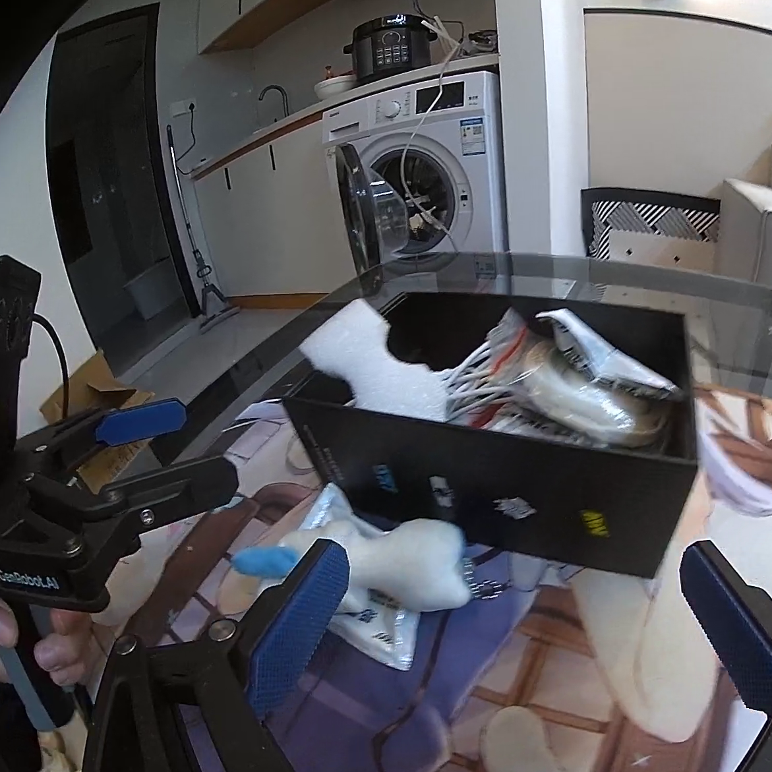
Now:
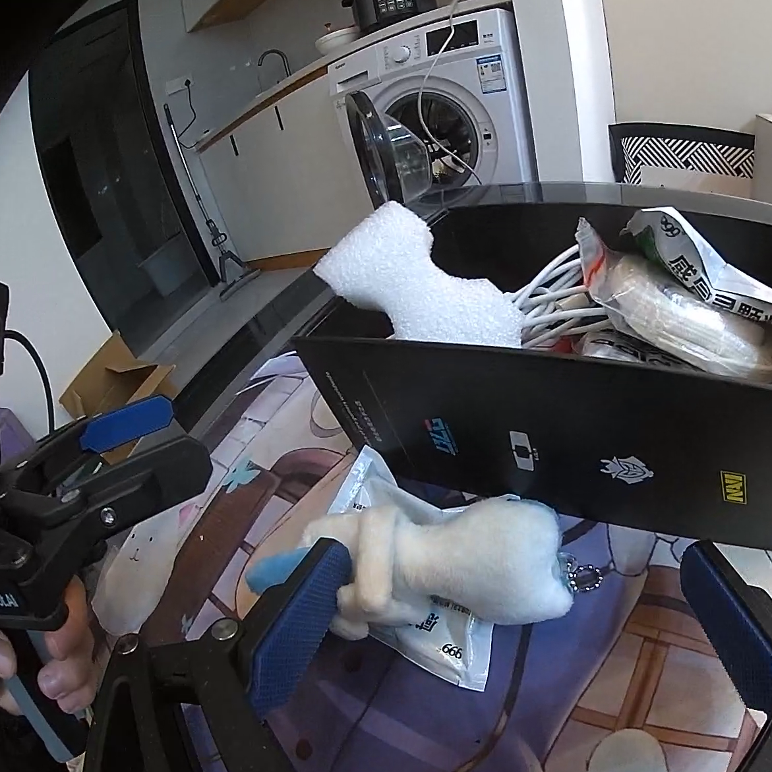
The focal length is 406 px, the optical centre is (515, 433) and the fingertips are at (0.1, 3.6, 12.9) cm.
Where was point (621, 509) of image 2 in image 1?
[518, 540]
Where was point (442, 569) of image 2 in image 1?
[381, 572]
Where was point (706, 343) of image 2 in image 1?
[589, 414]
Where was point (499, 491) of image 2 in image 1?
[424, 517]
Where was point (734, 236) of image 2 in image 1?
[635, 323]
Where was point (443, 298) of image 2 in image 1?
[391, 377]
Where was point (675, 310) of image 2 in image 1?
[564, 389]
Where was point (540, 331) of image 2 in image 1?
[466, 402]
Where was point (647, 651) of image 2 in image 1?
[532, 647]
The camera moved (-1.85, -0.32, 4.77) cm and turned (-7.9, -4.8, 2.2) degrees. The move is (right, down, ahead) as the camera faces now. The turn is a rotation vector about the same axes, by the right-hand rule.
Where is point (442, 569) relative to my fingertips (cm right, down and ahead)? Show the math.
Match in image 1: (381, 572)
Lens distortion: too large to triangulate
Depth by eye ≈ 10.5 cm
Right of the camera ≈ -2.0 cm
Down from the camera ≈ 3.7 cm
From the fingertips = (right, down, depth) − fingertips = (-2.0, 3.7, 10.5) − (0.1, 3.6, 12.9) = (-2.1, 0.1, -2.4) cm
If I closed now, would that point be between the fingertips? maybe
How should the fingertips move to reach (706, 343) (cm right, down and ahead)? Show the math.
Match in image 1: (589, 414)
Lens distortion: too large to triangulate
Depth by eye ≈ 12.5 cm
Right of the camera ≈ 6.5 cm
Down from the camera ≈ -3.0 cm
From the fingertips = (right, down, depth) − fingertips = (6.5, -3.0, 12.5) − (0.1, 3.6, 12.9) = (6.4, -6.6, -0.4) cm
If I closed now, would that point be between the fingertips? no
